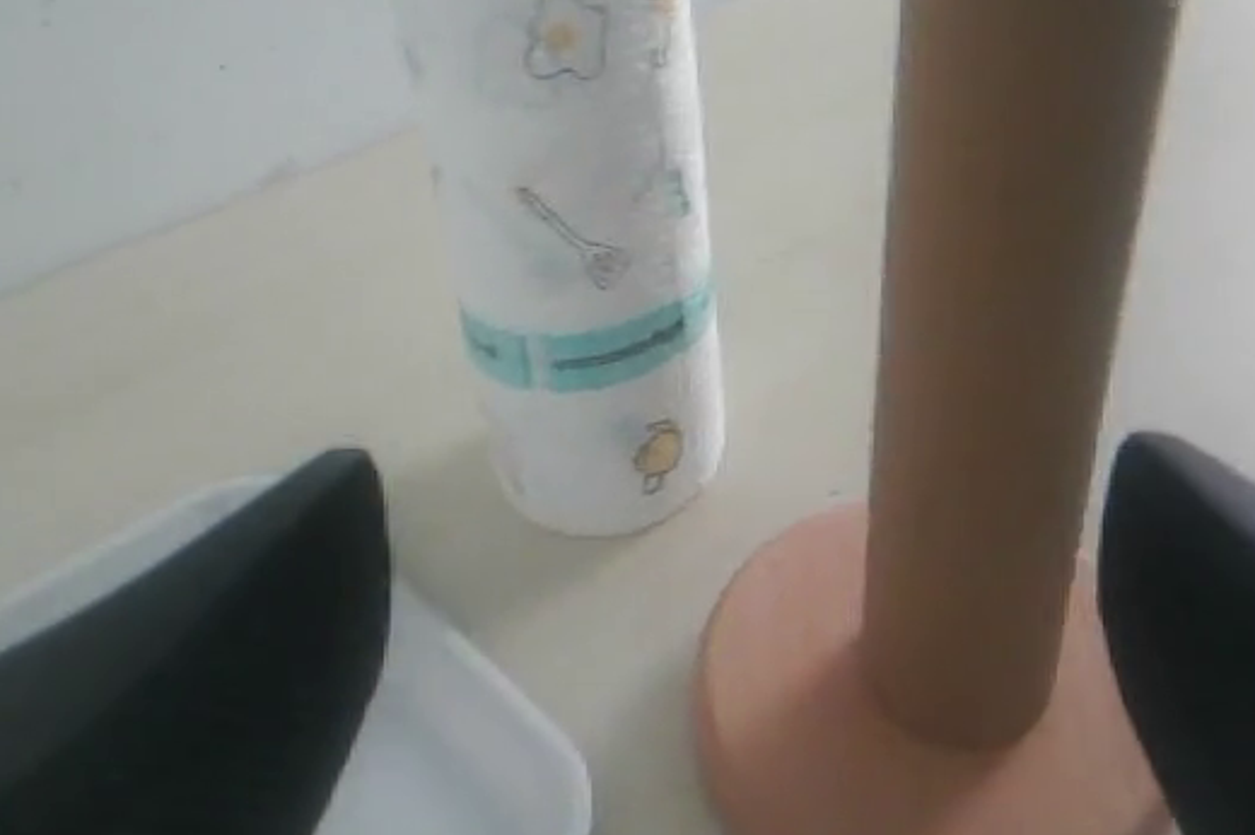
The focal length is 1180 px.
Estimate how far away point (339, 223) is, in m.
0.570
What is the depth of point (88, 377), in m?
0.477
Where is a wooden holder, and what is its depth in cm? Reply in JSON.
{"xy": [896, 773], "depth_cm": 29.1}
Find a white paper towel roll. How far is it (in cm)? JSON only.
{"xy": [585, 150], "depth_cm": 31.9}
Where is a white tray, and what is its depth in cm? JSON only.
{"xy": [462, 800], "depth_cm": 31.1}
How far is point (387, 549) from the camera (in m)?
0.109
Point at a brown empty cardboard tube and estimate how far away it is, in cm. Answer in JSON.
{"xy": [1029, 218], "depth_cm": 21.7}
